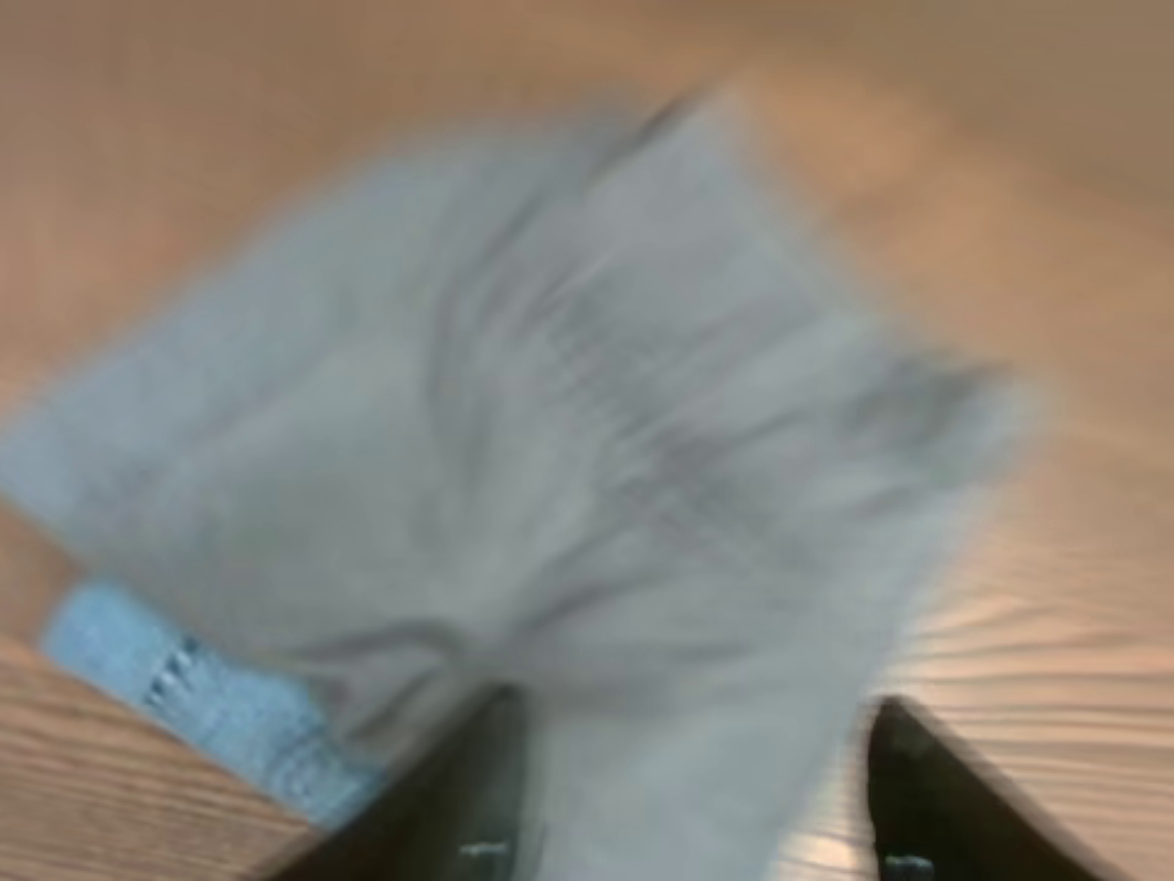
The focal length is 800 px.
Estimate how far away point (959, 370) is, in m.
0.296
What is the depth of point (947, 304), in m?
0.413
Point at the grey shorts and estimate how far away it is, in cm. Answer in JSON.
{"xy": [578, 466], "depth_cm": 26.7}
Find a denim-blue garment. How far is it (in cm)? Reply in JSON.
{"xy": [196, 698], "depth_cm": 25.6}
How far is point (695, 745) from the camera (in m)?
0.259
